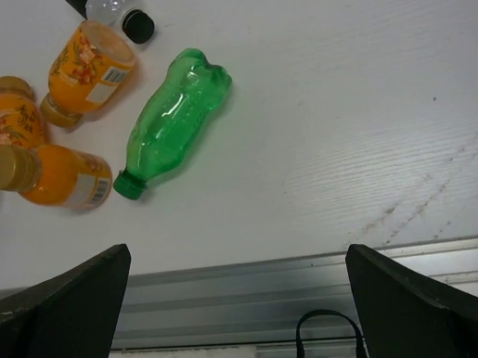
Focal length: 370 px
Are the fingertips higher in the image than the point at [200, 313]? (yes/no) Yes
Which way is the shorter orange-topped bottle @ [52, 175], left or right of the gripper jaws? Left
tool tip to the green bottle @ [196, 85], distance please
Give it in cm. ~23cm
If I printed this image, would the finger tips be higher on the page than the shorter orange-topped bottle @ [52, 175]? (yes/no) No
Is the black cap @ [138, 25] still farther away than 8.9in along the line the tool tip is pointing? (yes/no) Yes
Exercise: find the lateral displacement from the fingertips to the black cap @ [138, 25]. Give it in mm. Left by 103mm
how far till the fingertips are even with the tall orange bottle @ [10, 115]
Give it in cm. ~24cm
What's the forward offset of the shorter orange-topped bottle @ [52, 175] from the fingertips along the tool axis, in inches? ~6in
